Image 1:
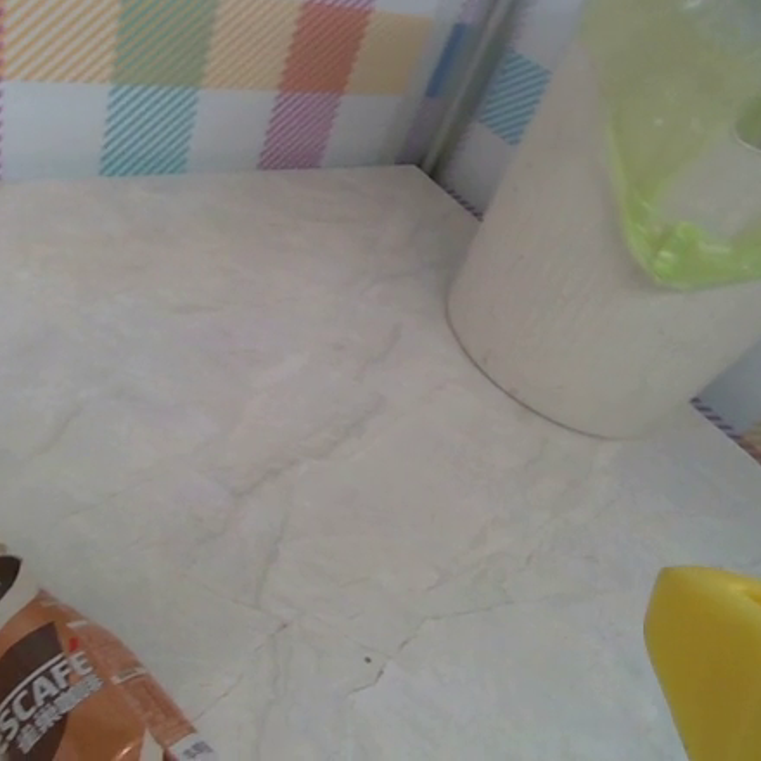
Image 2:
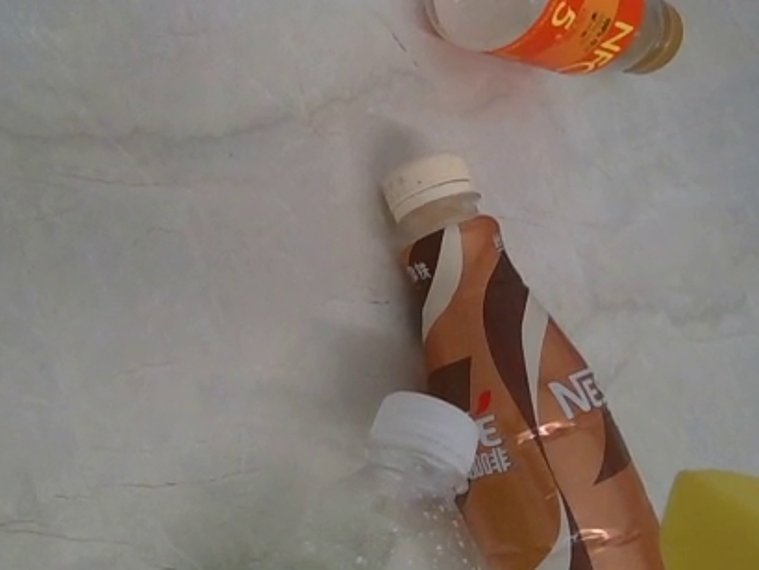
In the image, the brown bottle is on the right.
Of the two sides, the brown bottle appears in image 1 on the left.
